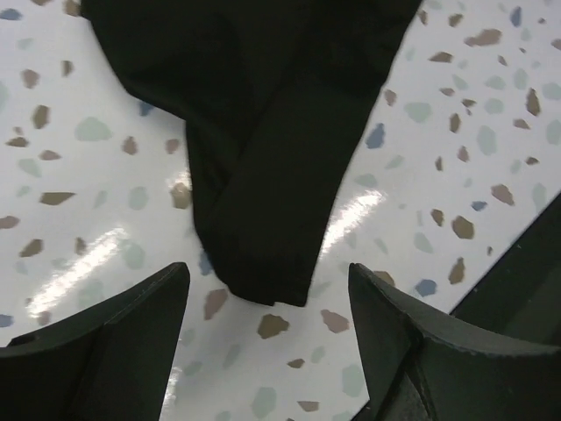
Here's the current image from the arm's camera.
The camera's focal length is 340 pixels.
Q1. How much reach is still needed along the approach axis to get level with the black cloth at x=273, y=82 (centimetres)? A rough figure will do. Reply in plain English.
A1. Ignoring sideways offset, the black cloth at x=273, y=82 is ahead of the fingertips along the approach axis by 13 centimetres.

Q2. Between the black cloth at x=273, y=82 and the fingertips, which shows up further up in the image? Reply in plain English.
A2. The black cloth at x=273, y=82 is further up in the image.

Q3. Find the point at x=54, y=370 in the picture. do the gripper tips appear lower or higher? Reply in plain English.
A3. In the picture, the gripper tips appear higher than the point at x=54, y=370.

